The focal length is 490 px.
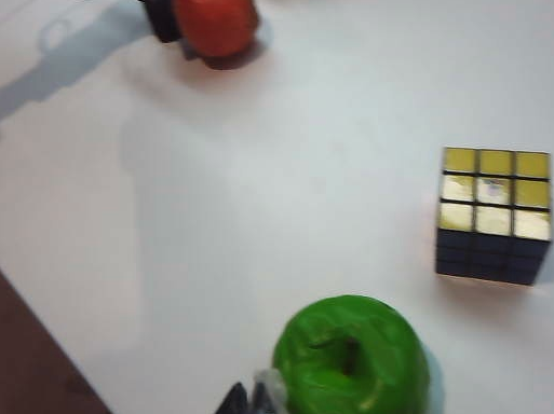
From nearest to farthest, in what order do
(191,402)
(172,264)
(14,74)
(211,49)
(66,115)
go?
1. (191,402)
2. (172,264)
3. (211,49)
4. (66,115)
5. (14,74)

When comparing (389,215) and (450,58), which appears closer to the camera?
(389,215)

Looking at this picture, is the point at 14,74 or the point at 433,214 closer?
the point at 433,214

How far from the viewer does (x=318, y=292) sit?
322 millimetres

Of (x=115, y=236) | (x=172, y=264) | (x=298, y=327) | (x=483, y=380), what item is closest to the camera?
(x=298, y=327)

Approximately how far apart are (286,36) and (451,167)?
0.799ft

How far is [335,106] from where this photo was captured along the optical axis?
40.0cm

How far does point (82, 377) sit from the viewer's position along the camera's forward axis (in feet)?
1.10

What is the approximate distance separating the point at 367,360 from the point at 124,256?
21.9 cm

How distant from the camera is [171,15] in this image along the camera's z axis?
473 mm

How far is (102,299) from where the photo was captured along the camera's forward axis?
361mm

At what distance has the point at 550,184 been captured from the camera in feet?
0.85

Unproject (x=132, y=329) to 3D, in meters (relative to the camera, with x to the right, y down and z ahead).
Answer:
(-0.099, 0.084, 0.342)

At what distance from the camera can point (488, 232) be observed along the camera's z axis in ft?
0.83

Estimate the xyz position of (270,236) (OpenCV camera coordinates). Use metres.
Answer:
(-0.005, 0.021, 0.353)

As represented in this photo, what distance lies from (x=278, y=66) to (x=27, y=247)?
25.8 centimetres

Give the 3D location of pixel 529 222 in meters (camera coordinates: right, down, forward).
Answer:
(0.132, 0.008, 0.252)

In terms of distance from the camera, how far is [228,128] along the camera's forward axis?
0.42m

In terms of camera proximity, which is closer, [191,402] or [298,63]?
[191,402]

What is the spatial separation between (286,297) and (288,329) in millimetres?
78

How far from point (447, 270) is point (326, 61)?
22.0 cm

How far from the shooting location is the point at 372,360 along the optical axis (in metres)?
0.23

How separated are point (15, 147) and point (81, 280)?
17.5cm
